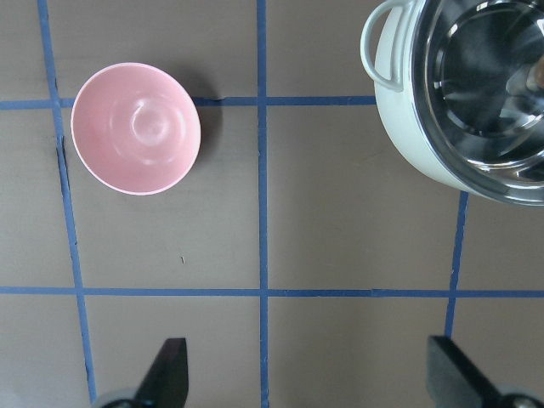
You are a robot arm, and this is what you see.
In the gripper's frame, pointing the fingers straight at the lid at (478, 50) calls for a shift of 19.1 cm right and 18.6 cm up.
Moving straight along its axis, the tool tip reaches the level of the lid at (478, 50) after 24.9 cm.
